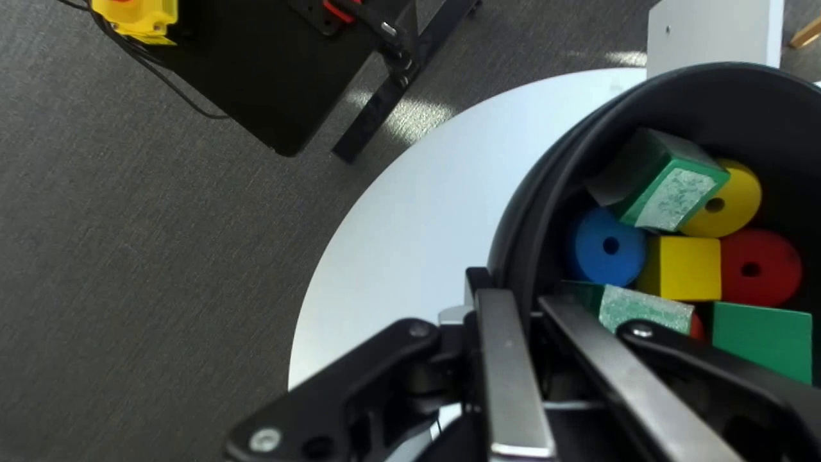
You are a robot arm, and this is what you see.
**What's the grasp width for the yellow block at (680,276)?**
28 mm

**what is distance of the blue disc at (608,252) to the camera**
191 mm

